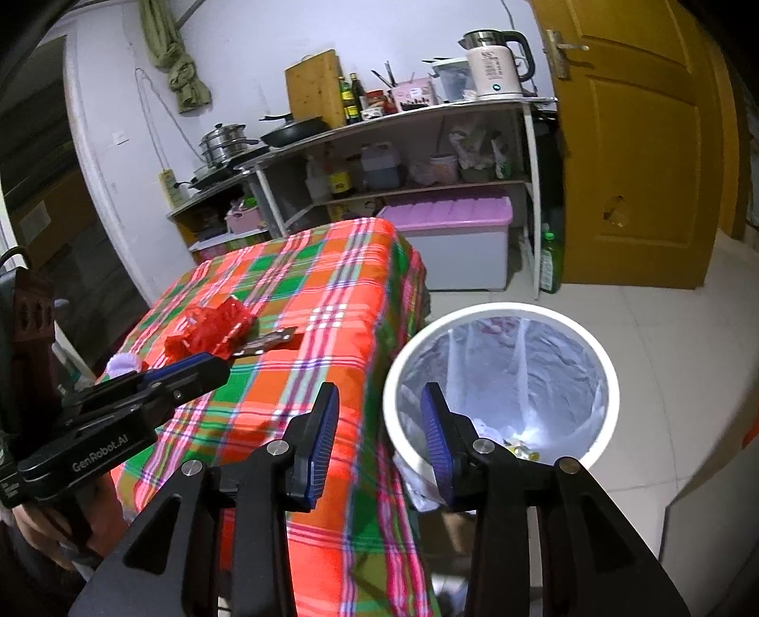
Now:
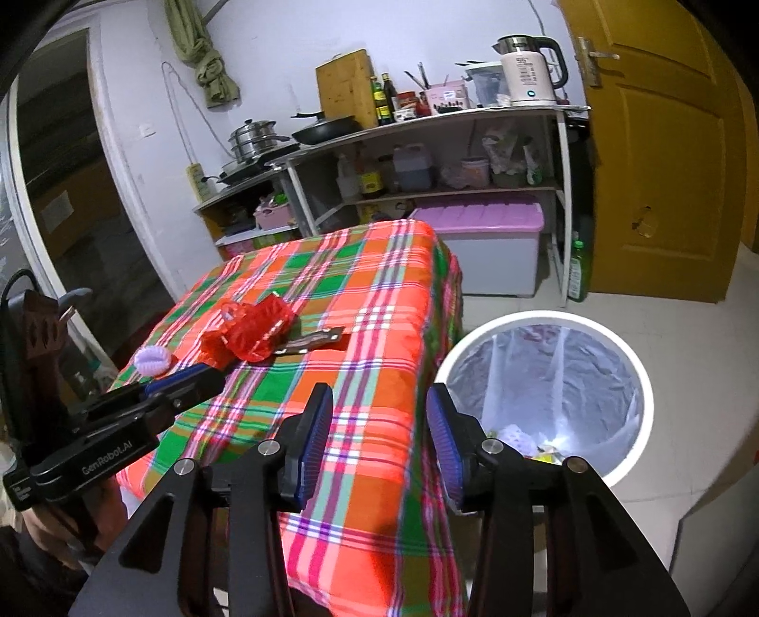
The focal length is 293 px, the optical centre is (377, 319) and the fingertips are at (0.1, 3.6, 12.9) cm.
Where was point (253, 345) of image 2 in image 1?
[213, 348]
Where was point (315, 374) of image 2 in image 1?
[270, 373]
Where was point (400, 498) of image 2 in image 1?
[347, 494]
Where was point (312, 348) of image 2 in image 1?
[267, 349]
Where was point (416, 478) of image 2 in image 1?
[368, 475]
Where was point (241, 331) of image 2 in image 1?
[202, 334]
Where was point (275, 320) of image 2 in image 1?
[234, 323]
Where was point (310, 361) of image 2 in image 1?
[265, 361]
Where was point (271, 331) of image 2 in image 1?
[230, 334]
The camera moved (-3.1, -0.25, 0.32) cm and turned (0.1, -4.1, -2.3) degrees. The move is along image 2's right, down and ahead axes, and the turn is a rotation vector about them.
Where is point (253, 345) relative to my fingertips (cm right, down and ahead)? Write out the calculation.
Same point in image 1: (213, 348)
Lens distortion: too large to triangulate
Estimated depth ≈ 33.5 cm
Right of the camera ≈ -15.3 cm
Down from the camera ≈ 3.2 cm
From the fingertips = (right, down, depth) - fingertips = (-15.3, 3.2, 33.5) - (0.1, 3.6, 12.9) = (-15.4, -0.4, 20.6) cm
Between the fingers? no
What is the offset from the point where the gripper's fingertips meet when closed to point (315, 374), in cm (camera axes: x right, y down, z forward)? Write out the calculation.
Same point in image 1: (270, 373)
Lens distortion: too large to triangulate
Estimated depth ≈ 29.4 cm
Right of the camera ≈ -6.5 cm
Down from the camera ≈ 5.7 cm
From the fingertips = (right, down, depth) - fingertips = (-6.5, 5.7, 29.4) - (0.1, 3.6, 12.9) = (-6.6, 2.1, 16.5) cm
Between the fingers? no
